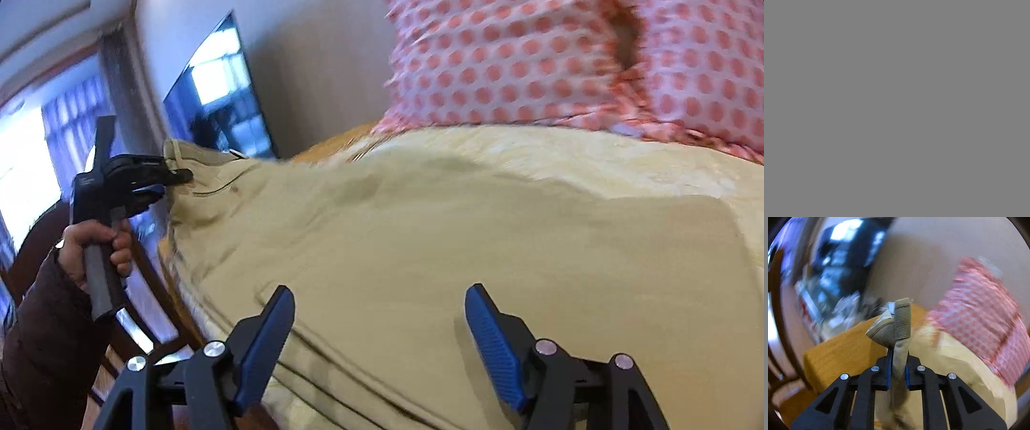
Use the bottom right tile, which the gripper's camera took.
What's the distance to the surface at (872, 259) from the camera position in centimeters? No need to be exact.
~50 centimeters
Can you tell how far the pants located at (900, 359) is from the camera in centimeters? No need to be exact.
~9 centimeters
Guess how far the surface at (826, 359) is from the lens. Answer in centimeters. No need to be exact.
~14 centimeters
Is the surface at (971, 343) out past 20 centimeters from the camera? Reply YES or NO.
YES
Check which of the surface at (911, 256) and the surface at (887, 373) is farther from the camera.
the surface at (911, 256)
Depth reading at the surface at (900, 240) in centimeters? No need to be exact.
~54 centimeters
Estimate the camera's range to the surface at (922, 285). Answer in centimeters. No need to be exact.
~59 centimeters
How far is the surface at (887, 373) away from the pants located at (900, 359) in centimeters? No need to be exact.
~2 centimeters
